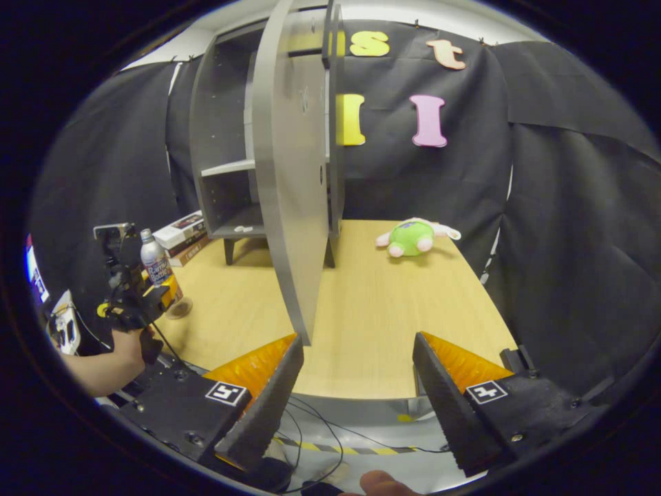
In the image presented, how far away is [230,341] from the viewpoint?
379mm

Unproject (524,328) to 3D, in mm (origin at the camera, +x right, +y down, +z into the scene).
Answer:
(882, 425, 647)

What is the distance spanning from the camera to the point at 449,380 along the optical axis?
75 millimetres

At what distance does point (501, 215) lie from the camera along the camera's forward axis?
0.809 meters

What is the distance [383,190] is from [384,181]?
42 millimetres

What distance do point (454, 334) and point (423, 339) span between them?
1.059 feet

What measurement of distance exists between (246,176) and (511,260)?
1176mm

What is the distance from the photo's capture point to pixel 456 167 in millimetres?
757

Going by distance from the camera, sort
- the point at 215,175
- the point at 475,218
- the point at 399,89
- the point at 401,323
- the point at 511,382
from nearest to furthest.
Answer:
1. the point at 511,382
2. the point at 401,323
3. the point at 215,175
4. the point at 399,89
5. the point at 475,218

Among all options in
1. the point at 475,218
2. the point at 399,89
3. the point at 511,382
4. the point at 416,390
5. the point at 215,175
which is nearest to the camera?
the point at 511,382

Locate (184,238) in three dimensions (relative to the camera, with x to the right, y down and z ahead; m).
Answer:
(-0.486, -0.038, 0.612)

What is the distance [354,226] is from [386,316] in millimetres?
461

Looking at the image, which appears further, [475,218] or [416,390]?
[475,218]

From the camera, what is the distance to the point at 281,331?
0.410 metres

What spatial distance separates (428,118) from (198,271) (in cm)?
105.0

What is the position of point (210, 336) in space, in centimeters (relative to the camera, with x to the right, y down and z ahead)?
(-26.4, 21.0, 38.5)

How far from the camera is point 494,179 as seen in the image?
2.430 feet

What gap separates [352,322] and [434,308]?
0.188 metres

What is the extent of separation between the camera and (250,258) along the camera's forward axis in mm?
650

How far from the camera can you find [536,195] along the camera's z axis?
0.580 metres

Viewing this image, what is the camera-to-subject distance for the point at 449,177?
782 mm

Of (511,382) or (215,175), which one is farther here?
(215,175)

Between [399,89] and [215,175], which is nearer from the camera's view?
[215,175]
